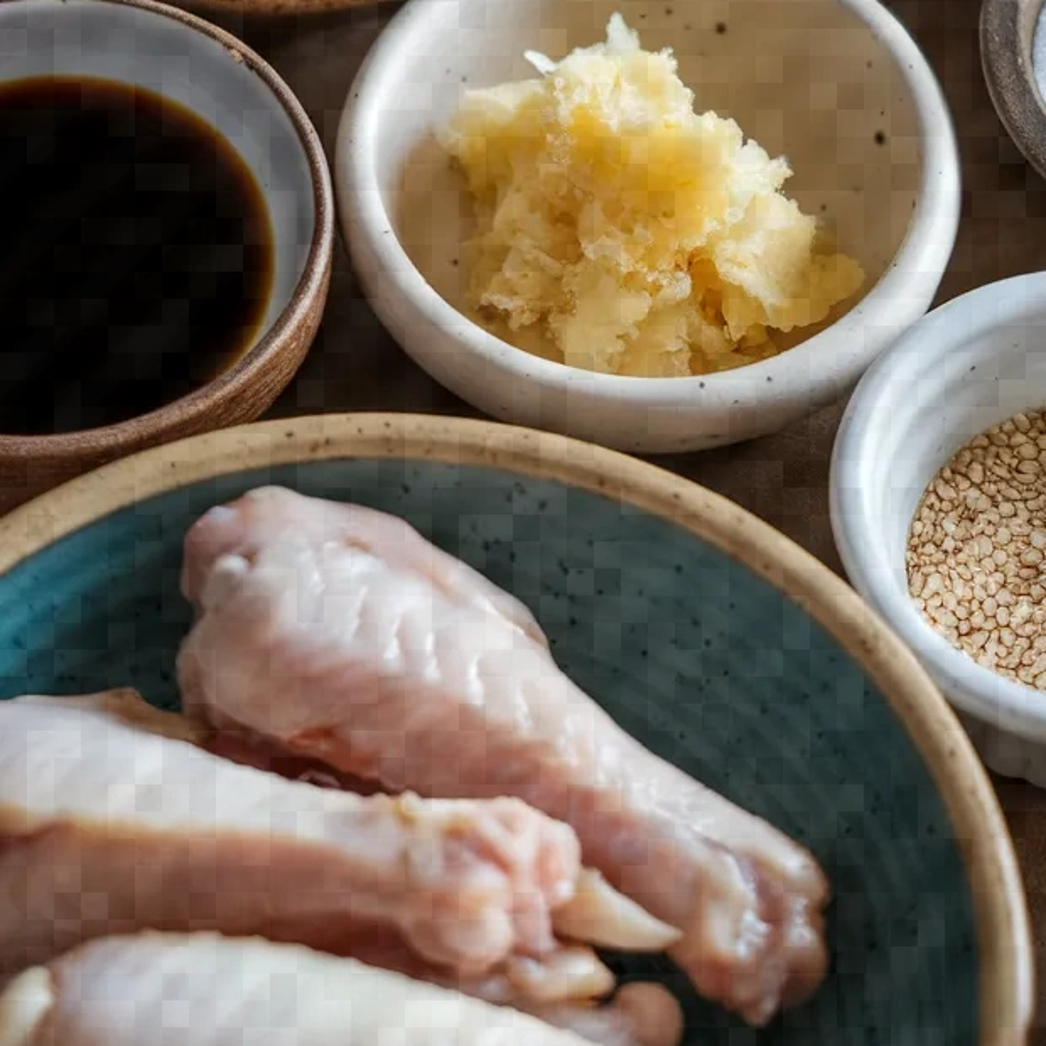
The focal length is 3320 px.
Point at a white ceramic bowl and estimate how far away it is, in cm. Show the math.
Pixel: (736, 70)
Opposite edges: (339, 169), (955, 144)
Size in pixels = √((955 - 339)² + (169 - 144)²) = 617 px
Actual size ≈ 9.3 cm
Distance = focal length · actual size / size in pixels = 3320 · 9.3 / 617 = 50.0 cm
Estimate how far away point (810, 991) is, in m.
0.425
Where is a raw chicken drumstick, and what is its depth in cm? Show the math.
Pixel: (478, 726)
Opposite edges: (189, 537), (820, 948)
Size in pixels = √((820 - 189)² + (948 - 537)²) = 753 px
Actual size ≈ 9.6 cm
Distance = focal length · actual size / size in pixels = 3320 · 9.6 / 753 = 42.3 cm
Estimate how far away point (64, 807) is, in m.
0.405
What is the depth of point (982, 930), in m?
0.405
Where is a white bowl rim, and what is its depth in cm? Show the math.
Pixel: (614, 385)
Opposite edges: (336, 147), (957, 186)
Size in pixels = √((957 - 336)² + (186 - 147)²) = 622 px
Actual size ≈ 9.0 cm
Distance = focal length · actual size / size in pixels = 3320 · 9.0 / 622 = 48.0 cm
